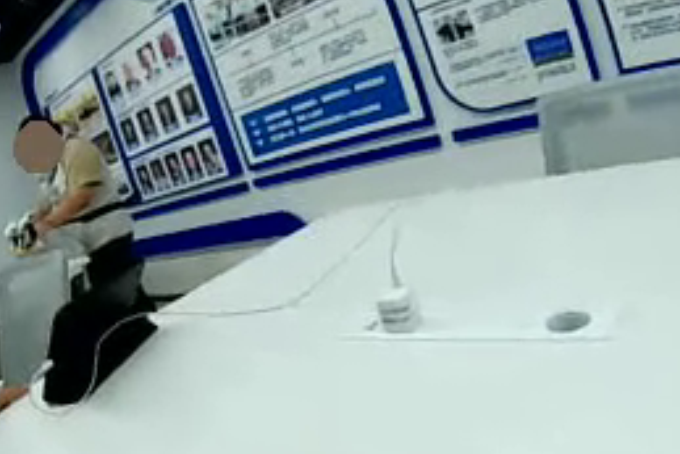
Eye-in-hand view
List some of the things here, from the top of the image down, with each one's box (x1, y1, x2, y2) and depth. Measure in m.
1. white information board: [97, 10, 234, 202]; 3.439 m
2. white information board: [47, 73, 131, 197]; 4.107 m
3. white plug: [375, 286, 420, 333]; 0.528 m

